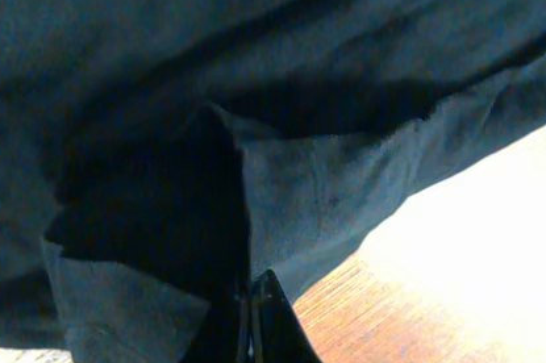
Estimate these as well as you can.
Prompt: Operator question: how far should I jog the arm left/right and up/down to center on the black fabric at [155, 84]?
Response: Jog 3.7cm left and 2.0cm up.

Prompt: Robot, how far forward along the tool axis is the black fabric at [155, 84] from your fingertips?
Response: Something like 8.3cm.

